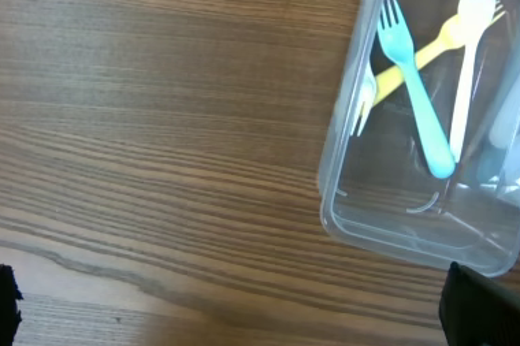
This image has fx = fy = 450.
1. Where is the fork container @ x=357, y=175 left-right relative to the gripper fingers, and how far (inches)? Leave out the unit. Use signs: + is right.
4.3
2. How far forward must the end effector still travel before its fingertips come level with the fork container @ x=357, y=175 (inches)? Leave out the unit.
10.3
